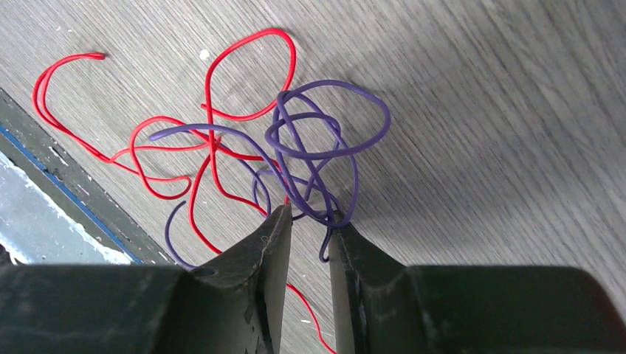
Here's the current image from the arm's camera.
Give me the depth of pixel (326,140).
About 132 mm
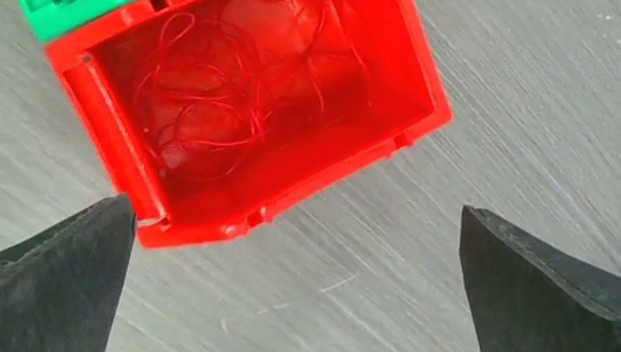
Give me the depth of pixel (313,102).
About 375 mm
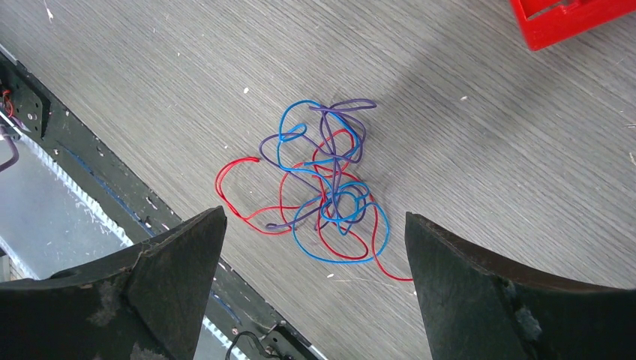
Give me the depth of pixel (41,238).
About 586 mm
